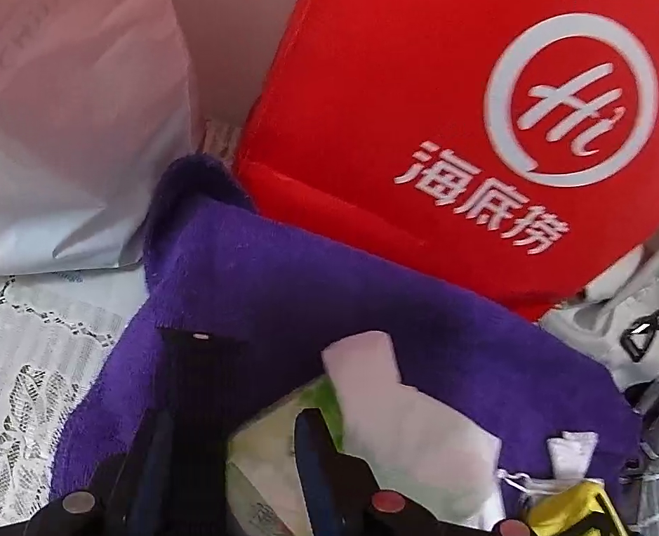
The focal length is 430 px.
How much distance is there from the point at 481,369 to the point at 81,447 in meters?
0.22

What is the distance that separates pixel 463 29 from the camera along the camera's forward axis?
13.2 centimetres

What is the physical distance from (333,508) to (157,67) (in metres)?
0.15

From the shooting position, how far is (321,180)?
19.6 centimetres

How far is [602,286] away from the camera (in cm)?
27.2

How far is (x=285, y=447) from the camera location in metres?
0.15

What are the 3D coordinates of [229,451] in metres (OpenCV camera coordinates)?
(-0.033, 0.063, 0.136)

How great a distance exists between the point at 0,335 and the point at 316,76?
16.6 centimetres

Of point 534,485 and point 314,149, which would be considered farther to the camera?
point 534,485

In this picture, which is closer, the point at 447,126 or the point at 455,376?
the point at 447,126

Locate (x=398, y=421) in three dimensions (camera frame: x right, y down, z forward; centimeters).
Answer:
(3.0, 6.0, 16.4)

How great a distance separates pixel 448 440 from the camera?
178 mm

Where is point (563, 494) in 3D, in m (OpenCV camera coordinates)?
(0.147, 0.124, 0.203)

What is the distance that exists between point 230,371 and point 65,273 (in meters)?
0.09

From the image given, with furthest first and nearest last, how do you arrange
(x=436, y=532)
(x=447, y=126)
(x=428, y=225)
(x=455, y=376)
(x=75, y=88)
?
1. (x=455, y=376)
2. (x=428, y=225)
3. (x=447, y=126)
4. (x=75, y=88)
5. (x=436, y=532)

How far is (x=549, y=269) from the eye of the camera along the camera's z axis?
0.749ft

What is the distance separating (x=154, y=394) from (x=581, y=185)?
20.4cm

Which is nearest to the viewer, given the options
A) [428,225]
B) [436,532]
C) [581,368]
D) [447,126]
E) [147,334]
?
[436,532]

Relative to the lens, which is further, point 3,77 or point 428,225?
point 428,225

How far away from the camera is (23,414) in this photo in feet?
0.43

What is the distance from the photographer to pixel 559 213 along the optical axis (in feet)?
0.64

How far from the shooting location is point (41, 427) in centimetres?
13.2

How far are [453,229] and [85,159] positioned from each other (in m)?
0.17
